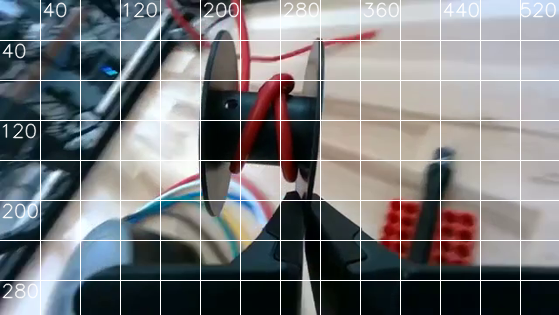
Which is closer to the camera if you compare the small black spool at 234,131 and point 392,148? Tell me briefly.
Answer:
Looks like the small black spool at 234,131.
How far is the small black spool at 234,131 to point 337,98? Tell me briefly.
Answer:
Around 6.8 inches, point to point.
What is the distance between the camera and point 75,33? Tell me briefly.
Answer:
About 62.4 inches from the camera.
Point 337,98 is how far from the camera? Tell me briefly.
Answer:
Somewhere near 10.1 inches.
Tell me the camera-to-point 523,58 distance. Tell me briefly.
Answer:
7.2 inches, roughly.
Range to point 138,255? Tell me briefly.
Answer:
Maybe 8.0 inches.
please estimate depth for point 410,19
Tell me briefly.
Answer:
Around 9.8 inches.
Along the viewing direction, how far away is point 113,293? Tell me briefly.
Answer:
I'd estimate 1.3 inches.
